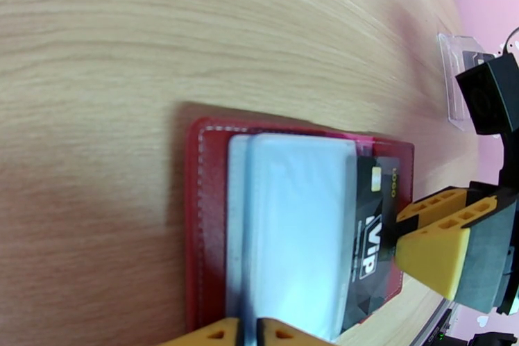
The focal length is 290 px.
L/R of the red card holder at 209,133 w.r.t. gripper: left
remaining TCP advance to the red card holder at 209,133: 0.02 m
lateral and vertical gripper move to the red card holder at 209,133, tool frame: 0.01 m to the left; 0.06 m up
